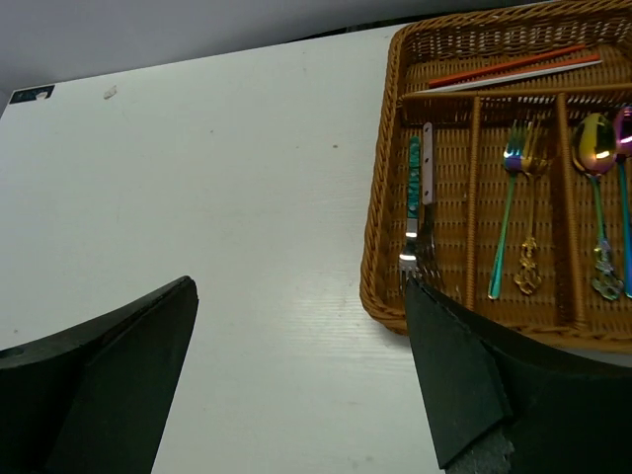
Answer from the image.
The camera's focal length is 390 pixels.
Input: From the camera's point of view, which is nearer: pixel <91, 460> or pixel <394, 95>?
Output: pixel <91, 460>
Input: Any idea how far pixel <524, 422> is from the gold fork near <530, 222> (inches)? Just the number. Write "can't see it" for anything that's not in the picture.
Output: 16.0
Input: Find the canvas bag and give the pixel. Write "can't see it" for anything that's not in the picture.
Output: can't see it
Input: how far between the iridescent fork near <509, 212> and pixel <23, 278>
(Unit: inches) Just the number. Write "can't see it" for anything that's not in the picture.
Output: 27.2
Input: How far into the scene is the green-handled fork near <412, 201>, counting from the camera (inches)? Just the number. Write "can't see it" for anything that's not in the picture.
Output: 17.7
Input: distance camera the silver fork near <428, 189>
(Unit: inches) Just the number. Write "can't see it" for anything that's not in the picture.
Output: 17.7
